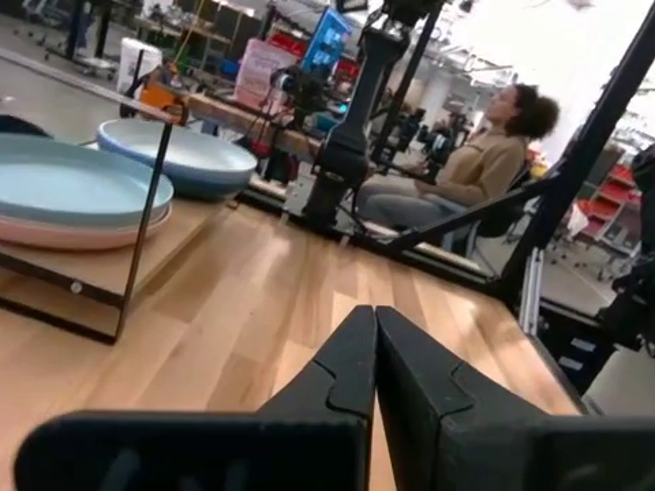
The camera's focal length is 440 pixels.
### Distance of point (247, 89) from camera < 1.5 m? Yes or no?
no

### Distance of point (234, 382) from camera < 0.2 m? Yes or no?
no

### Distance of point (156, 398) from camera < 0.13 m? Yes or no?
no

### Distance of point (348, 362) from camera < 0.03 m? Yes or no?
no

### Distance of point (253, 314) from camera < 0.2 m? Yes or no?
no

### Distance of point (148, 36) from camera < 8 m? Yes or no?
yes

